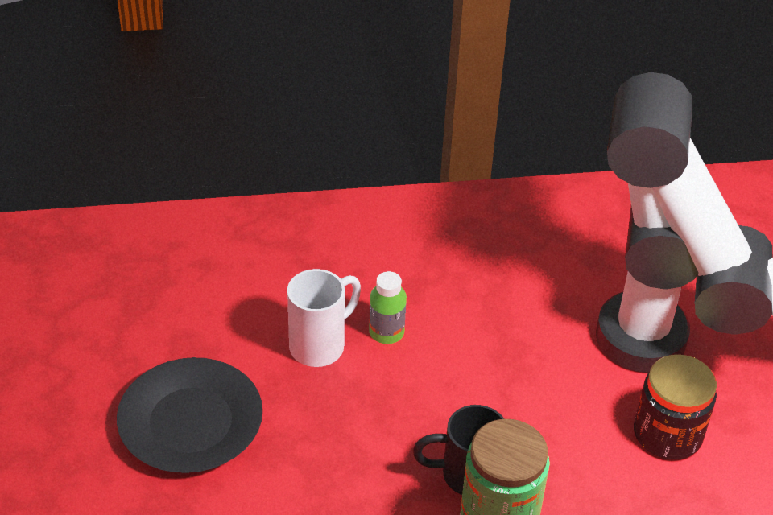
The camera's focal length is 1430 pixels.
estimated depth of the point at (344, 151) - 3.41m
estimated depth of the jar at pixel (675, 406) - 1.60m
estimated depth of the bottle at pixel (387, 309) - 1.74m
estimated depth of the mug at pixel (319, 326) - 1.70m
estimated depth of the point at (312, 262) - 1.88m
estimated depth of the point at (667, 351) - 1.74m
